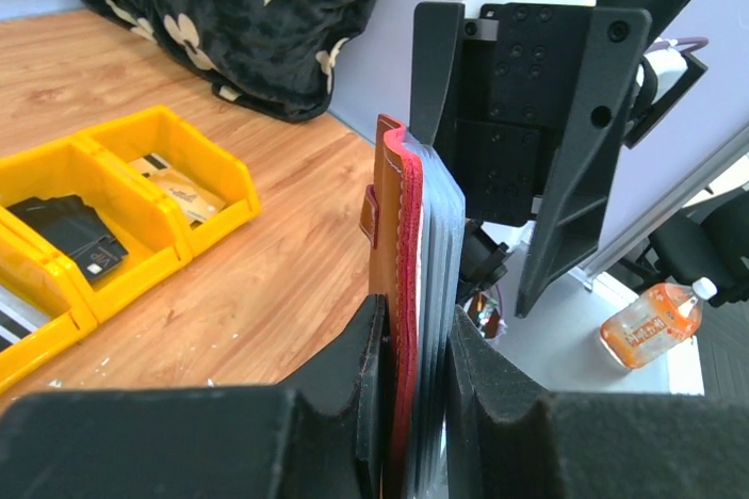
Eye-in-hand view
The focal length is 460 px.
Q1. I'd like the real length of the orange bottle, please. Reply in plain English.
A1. Estimated 20.1cm.

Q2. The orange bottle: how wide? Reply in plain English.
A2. Roughly 9.3cm.

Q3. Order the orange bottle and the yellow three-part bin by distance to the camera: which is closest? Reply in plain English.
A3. It's the yellow three-part bin.

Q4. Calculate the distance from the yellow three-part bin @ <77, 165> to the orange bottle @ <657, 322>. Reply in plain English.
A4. 83.1cm or so.

